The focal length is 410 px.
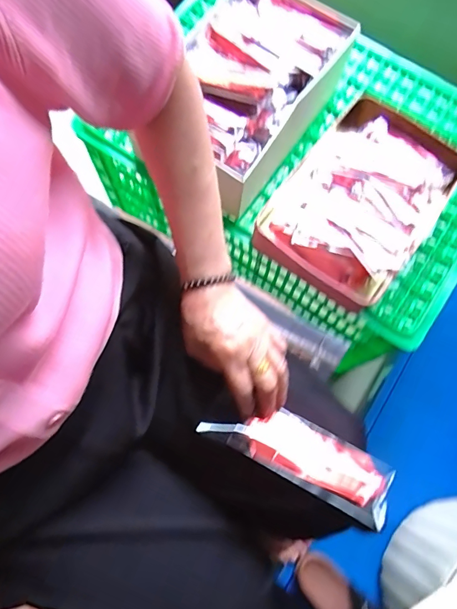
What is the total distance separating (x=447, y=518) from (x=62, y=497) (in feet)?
2.122

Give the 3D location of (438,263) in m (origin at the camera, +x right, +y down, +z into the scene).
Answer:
(0.324, -0.063, 0.632)

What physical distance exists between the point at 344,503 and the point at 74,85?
394 millimetres

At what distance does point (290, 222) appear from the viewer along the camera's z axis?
0.595 metres

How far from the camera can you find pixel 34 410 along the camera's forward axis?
0.285m

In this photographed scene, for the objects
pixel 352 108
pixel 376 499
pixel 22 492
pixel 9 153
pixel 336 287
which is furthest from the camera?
pixel 352 108

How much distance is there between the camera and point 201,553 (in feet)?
1.305

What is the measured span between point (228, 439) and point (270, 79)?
48.9 cm

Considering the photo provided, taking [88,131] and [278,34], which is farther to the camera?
[88,131]

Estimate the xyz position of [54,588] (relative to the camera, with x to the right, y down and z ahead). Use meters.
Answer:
(-0.154, 0.252, 0.363)

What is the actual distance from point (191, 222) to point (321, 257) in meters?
0.279

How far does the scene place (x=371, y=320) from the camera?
1.994 feet

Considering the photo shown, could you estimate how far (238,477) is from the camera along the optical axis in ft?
1.358

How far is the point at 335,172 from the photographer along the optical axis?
61.5 cm

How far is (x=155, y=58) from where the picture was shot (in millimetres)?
296

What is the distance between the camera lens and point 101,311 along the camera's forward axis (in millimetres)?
329

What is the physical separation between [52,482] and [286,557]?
0.588 meters

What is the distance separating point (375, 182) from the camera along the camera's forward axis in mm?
608

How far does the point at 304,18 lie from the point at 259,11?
84 mm

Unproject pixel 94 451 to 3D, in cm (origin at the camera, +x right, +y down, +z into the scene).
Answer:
(-11.7, 12.8, 35.6)

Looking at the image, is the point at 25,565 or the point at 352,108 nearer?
the point at 25,565

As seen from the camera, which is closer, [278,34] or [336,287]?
[336,287]

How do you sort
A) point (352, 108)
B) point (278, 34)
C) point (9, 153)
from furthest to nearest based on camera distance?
point (352, 108), point (278, 34), point (9, 153)
